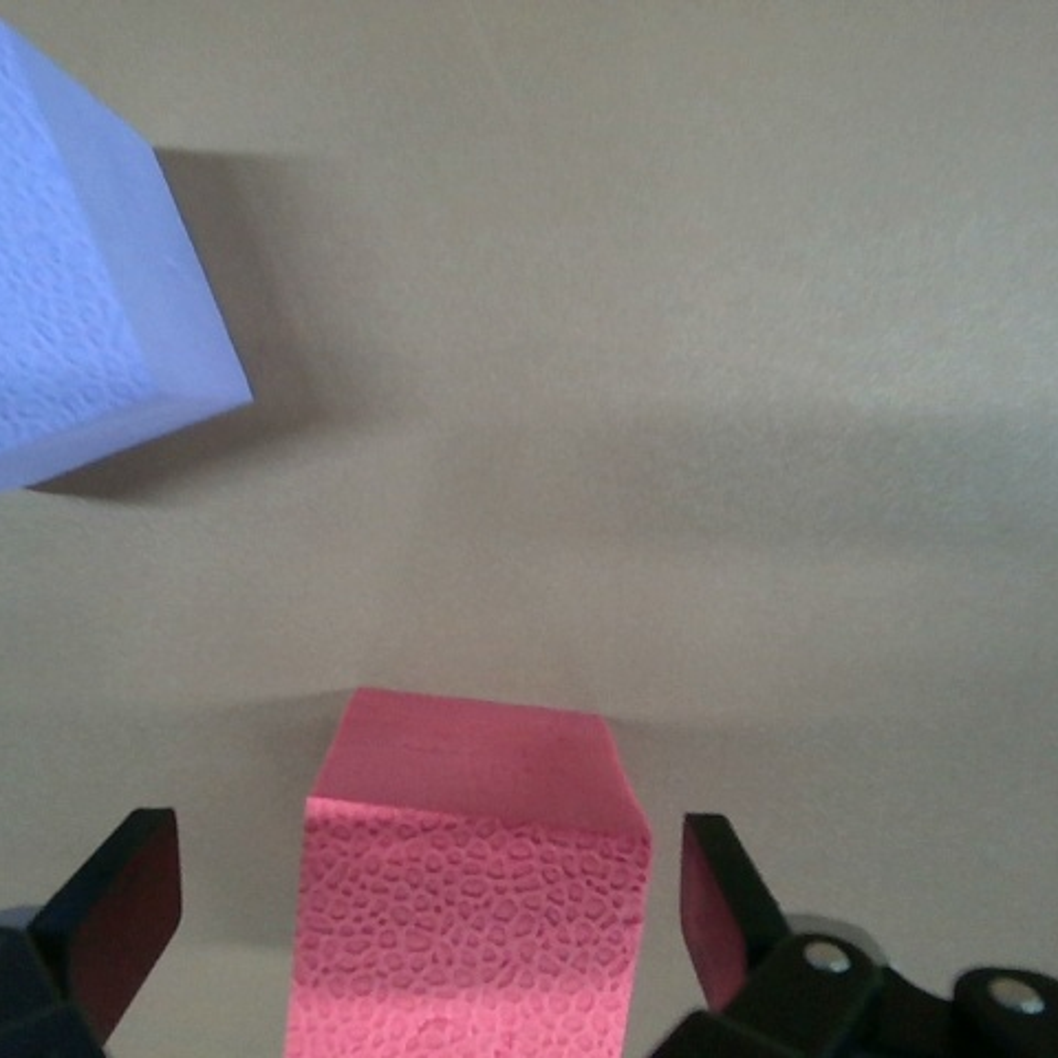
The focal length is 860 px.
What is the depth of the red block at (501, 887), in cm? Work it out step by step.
Physical span ≈ 5.9 cm
Endpoints: (299, 871), (644, 899)
Span in pixels = √((644 - 299)² + (899 - 871)²) = 346 px
Distance = focal length · physical span / span in pixels = 860 · 5.9 / 346 = 14.7 cm
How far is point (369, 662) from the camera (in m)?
0.203
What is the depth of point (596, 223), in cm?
18.8
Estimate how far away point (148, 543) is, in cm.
19.9
